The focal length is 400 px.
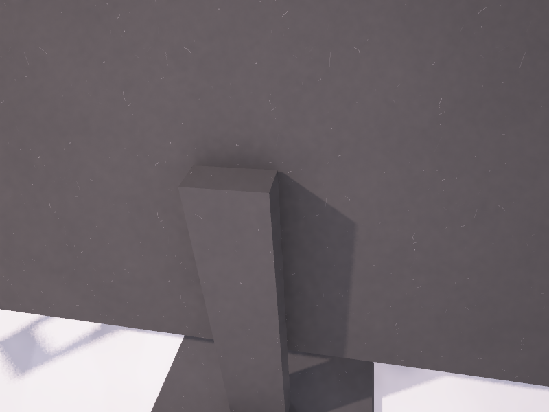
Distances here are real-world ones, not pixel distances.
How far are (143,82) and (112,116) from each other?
34 mm

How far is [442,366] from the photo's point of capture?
0.327 metres

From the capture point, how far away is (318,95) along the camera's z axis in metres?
0.214

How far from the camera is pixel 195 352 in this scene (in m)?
0.454

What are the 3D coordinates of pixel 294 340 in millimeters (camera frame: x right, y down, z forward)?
(17, 116, 346)

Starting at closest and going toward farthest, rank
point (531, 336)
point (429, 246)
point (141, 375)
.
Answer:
point (429, 246), point (531, 336), point (141, 375)

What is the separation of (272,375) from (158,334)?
8.20 inches

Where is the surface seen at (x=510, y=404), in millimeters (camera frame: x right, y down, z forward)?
(235, 198, 398)

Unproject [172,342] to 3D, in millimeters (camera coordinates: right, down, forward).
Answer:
(-122, 163, 479)

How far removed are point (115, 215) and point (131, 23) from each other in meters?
0.142

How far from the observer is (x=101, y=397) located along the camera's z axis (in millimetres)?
427

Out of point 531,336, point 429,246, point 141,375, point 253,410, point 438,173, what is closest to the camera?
point 438,173

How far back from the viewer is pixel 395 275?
27.9cm

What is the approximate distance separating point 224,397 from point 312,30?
1.184 feet

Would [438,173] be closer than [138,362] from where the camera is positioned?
Yes

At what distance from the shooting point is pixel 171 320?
0.364 m

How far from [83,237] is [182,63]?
0.585 ft

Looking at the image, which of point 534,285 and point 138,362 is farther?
point 138,362

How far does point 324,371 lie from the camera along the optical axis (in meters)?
0.427

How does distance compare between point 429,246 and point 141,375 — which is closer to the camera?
point 429,246

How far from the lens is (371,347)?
0.331 metres

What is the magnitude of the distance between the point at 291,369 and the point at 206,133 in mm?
296

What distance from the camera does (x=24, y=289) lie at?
0.381 metres
